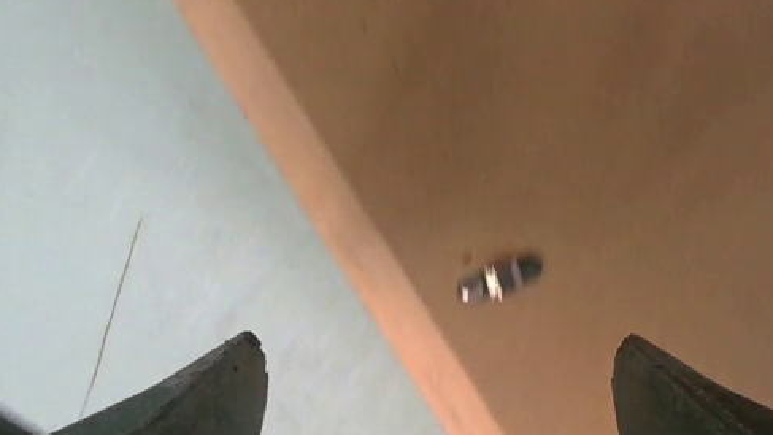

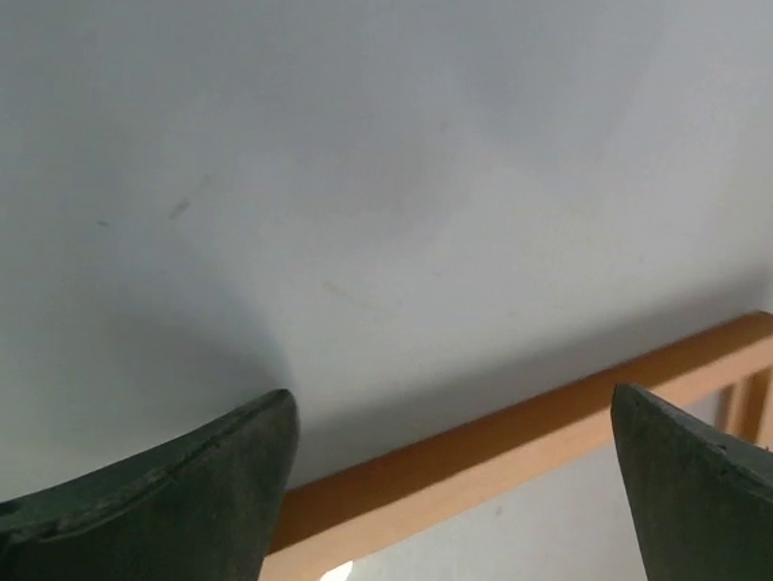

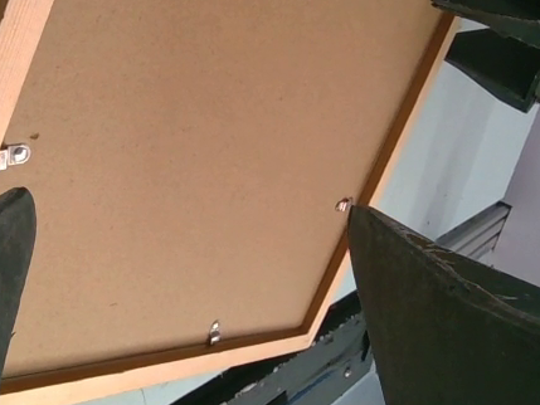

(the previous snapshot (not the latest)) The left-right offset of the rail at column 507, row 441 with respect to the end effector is 2.0 centimeters to the right.
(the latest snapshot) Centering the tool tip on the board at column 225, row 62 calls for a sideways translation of 1.6 centimeters to the right.
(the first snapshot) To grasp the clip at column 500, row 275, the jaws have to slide right.
